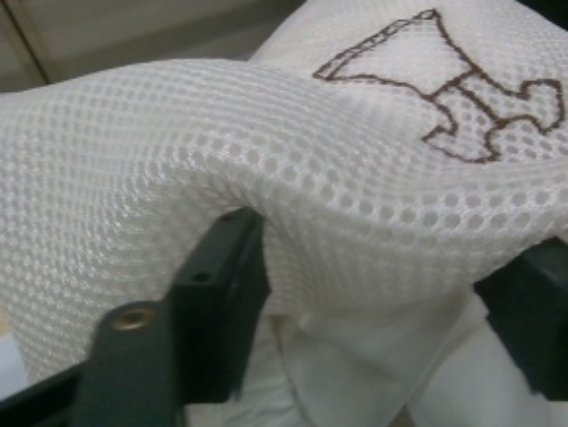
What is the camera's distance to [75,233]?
0.116m

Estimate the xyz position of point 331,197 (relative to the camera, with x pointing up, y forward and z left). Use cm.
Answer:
(0.3, 9.2, -1.0)

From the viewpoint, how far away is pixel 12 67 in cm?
117.7

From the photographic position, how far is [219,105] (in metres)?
0.106

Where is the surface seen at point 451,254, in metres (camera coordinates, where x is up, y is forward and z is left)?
(-0.009, 0.086, -0.035)

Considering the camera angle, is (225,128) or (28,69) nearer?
(225,128)

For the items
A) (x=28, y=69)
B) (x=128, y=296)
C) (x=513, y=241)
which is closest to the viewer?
(x=513, y=241)

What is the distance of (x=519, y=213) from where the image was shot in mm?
81

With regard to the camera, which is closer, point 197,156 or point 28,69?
point 197,156

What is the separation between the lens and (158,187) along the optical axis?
10.1 centimetres

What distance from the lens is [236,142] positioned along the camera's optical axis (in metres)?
0.097

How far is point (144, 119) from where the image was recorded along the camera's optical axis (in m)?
0.109

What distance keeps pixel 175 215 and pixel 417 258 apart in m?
0.058

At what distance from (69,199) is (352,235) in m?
0.073

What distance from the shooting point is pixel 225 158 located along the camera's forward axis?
9.6cm

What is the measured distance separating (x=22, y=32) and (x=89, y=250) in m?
1.296

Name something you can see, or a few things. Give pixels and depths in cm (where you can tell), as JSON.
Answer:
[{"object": "brown stitched emblem", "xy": [449, 83]}, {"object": "bag", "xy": [211, 162], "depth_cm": 9.7}]
